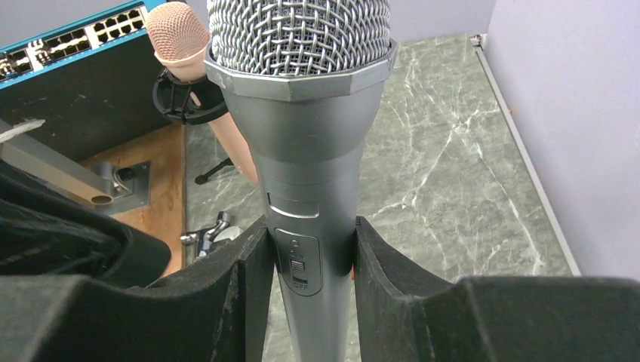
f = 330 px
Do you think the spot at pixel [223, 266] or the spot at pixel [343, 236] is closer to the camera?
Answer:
Between the spot at pixel [223, 266] and the spot at pixel [343, 236], the one that comes first in depth is the spot at pixel [223, 266].
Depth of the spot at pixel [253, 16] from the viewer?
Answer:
The depth at the spot at pixel [253, 16] is 6.9 cm.
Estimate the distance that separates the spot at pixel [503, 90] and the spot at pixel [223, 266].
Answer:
Measured point to point, the spot at pixel [503, 90] and the spot at pixel [223, 266] are 69.6 cm apart.
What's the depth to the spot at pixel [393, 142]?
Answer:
The range from the camera to the spot at pixel [393, 142] is 57.0 cm.
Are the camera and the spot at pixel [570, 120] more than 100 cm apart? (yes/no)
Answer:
no
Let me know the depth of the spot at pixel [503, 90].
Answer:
In camera coordinates, the spot at pixel [503, 90] has a depth of 63.7 cm.
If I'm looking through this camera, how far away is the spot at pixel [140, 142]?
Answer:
The picture puts the spot at pixel [140, 142] at a depth of 63.9 cm.
